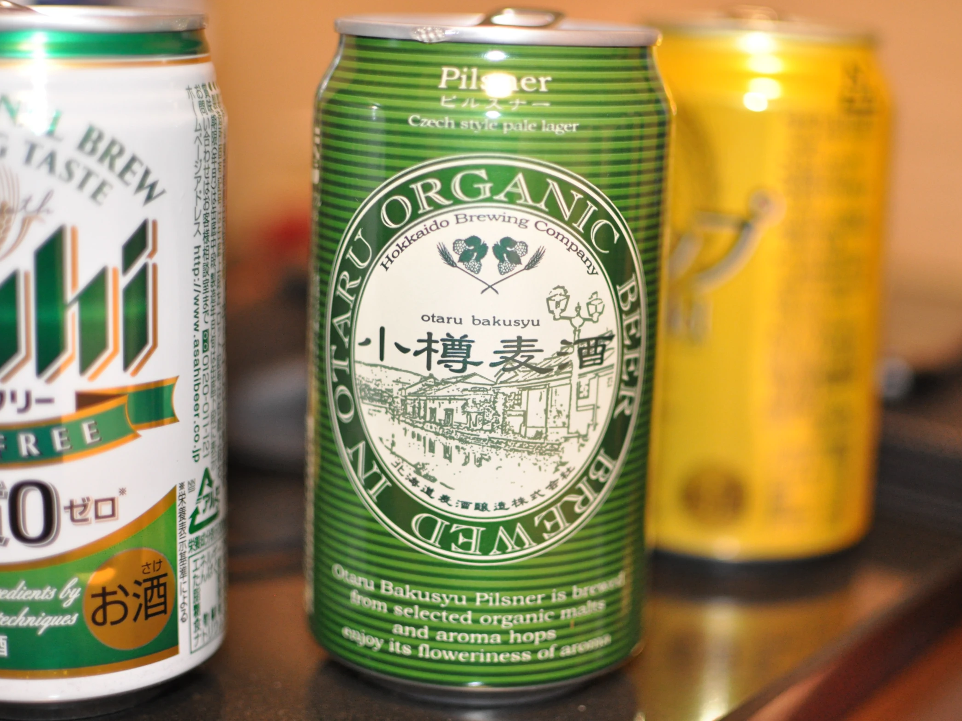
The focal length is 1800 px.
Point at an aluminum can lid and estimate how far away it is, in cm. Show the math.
Location: (503, 29)
Edges: (336, 22), (660, 33)
Apparent size = sqrt((660 - 336)^2 + (33 - 22)^2) = 324 px
True size ≈ 5.8 cm
Depth = focal length * true size / apparent size = 1800 * 5.8 / 324 = 32.2 cm
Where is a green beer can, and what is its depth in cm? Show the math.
Location: (486, 352)
Edges: (469, 700), (496, 15)
Apparent size = sqrt((496 - 469)^2 + (700 - 15)^2) = 686 px
True size ≈ 12.4 cm
Depth = focal length * true size / apparent size = 1800 * 12.4 / 686 = 32.5 cm
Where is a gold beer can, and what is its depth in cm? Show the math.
Location: (771, 288)
Edges: (758, 558), (776, 15)
Apparent size = sqrt((776 - 758)^2 + (558 - 15)^2) = 543 px
True size ≈ 11.8 cm
Depth = focal length * true size / apparent size = 1800 * 11.8 / 543 = 39.1 cm
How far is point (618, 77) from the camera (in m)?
0.324
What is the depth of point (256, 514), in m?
0.424
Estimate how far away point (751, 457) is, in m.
0.396
